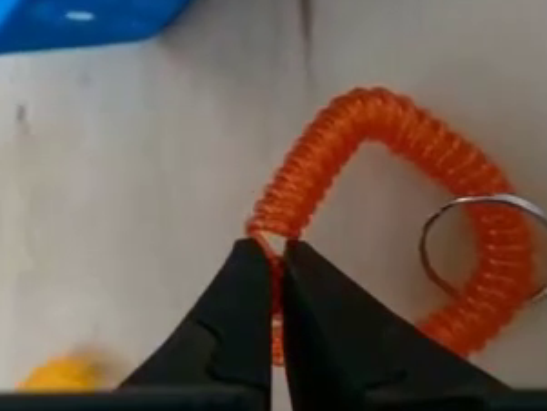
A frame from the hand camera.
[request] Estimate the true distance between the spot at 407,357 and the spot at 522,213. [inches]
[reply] 2 in
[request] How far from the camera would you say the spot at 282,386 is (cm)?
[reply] 13 cm
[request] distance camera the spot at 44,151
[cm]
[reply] 16 cm
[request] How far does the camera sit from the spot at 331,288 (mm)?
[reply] 86 mm
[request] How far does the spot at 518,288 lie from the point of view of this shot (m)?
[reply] 0.11 m
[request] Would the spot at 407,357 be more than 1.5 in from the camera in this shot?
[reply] yes
